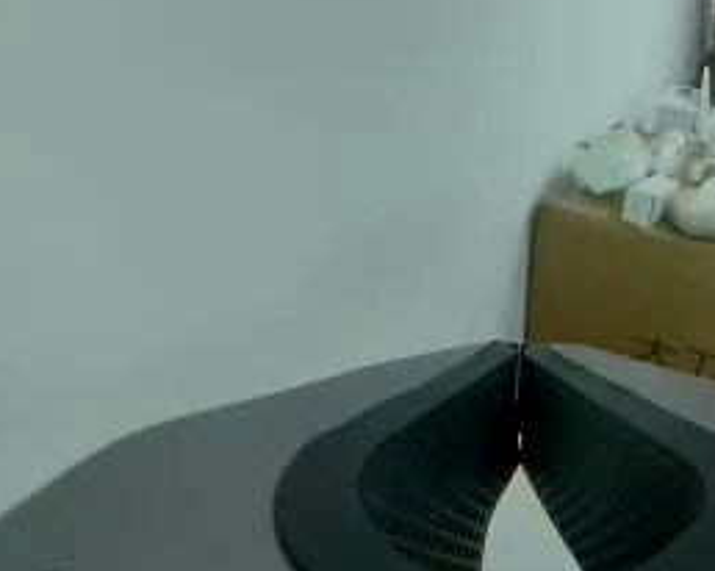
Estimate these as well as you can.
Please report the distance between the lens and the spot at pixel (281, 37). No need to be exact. Roughly 29 centimetres
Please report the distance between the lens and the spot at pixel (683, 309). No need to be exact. Roughly 56 centimetres
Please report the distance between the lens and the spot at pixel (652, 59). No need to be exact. Roughly 111 centimetres
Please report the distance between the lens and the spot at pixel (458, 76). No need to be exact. Roughly 44 centimetres
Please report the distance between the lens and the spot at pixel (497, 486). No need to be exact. Roughly 12 centimetres
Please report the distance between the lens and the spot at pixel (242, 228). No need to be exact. Roughly 35 centimetres
